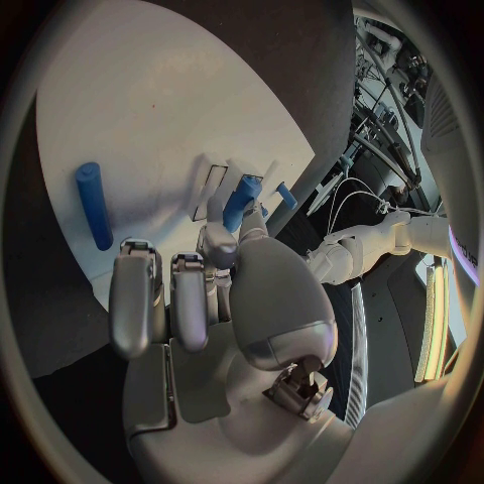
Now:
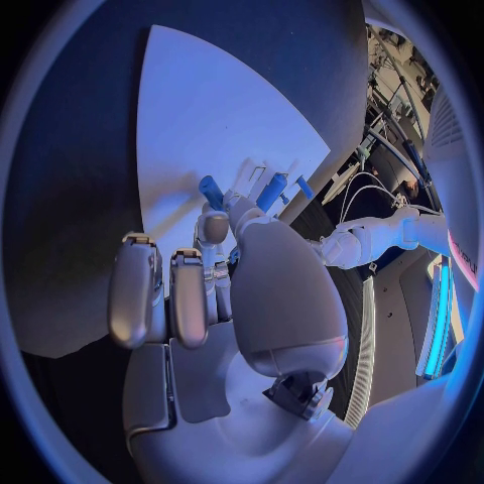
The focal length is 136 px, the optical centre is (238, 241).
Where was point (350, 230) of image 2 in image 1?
[339, 241]
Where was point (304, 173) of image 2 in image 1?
[285, 180]
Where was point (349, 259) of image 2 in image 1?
[340, 274]
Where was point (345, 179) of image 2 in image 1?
[329, 189]
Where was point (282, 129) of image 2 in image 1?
[251, 115]
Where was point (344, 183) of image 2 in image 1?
[328, 193]
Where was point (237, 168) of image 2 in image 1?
[189, 169]
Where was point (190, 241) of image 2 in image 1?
hidden
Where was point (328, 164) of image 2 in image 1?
[312, 171]
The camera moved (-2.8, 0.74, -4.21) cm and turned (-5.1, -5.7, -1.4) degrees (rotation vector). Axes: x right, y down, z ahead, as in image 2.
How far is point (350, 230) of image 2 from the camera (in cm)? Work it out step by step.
Match in image 1: (339, 241)
Lens distortion: too large to triangulate
Estimated depth ≈ 32.4 cm
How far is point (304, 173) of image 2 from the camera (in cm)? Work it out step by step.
Match in image 1: (285, 180)
Lens distortion: too large to triangulate
Estimated depth ≈ 27.1 cm
